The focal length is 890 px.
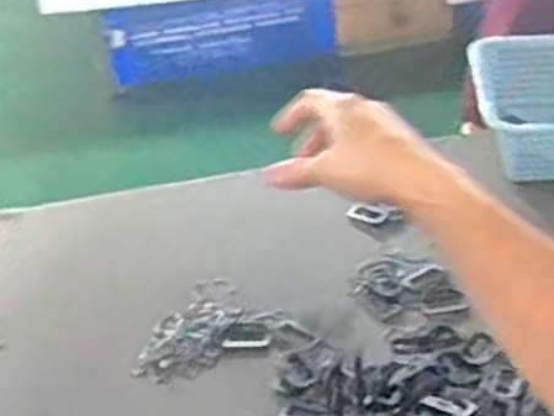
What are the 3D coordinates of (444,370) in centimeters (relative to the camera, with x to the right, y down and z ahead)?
(19.5, 18.9, 102.7)

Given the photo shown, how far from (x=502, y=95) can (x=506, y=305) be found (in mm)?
1041

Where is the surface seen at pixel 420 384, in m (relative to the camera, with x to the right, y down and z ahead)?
(0.165, 0.203, 1.022)

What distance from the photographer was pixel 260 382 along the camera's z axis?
107.2 centimetres

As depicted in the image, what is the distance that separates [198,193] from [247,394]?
42.4cm

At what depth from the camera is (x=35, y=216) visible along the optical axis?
1.336 meters

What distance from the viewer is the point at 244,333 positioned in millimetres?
1141

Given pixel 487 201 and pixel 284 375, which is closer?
pixel 487 201

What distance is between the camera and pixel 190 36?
9.616 ft

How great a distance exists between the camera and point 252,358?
43.48 inches

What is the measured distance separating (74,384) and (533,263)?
0.743 meters

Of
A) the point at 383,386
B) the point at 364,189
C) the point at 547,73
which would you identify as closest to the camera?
the point at 364,189

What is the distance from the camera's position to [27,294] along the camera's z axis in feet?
3.966

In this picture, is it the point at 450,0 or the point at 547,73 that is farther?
the point at 450,0

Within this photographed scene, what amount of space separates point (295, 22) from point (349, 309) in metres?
1.900

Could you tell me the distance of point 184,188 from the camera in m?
1.411

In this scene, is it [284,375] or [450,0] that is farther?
[450,0]

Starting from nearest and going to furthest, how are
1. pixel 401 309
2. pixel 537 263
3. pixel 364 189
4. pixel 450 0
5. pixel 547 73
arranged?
1. pixel 537 263
2. pixel 364 189
3. pixel 401 309
4. pixel 547 73
5. pixel 450 0

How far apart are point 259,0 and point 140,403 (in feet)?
6.466

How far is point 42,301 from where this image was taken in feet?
3.949

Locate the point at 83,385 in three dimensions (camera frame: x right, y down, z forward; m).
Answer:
(-0.228, 0.210, 1.078)

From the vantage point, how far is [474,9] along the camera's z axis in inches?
111.54

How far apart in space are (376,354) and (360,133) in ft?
1.949
